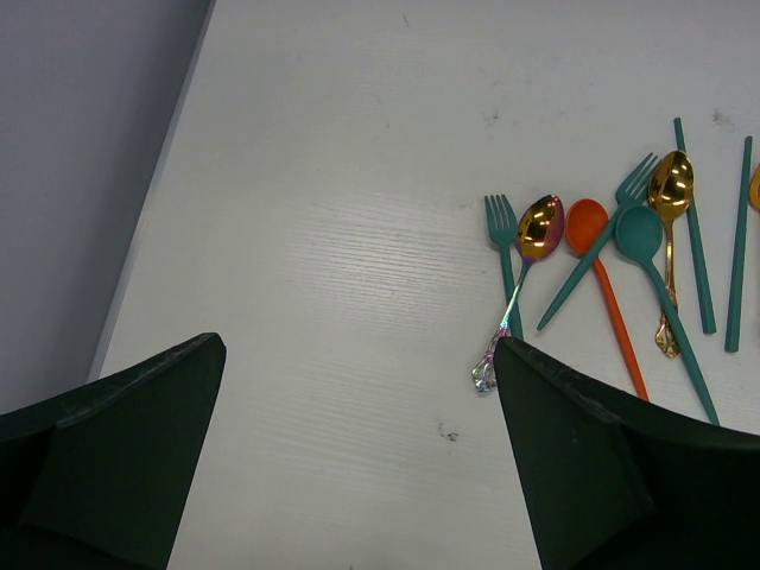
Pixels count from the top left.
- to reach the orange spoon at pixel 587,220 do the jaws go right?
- yes
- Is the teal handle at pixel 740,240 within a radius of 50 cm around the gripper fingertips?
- yes
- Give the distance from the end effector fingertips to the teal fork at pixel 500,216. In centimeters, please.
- 26.0 cm
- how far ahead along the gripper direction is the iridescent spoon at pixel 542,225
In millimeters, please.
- 184 mm
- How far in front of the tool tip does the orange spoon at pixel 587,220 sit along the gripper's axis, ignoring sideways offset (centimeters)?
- 19.2 cm
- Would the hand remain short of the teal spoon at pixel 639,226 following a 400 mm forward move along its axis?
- no
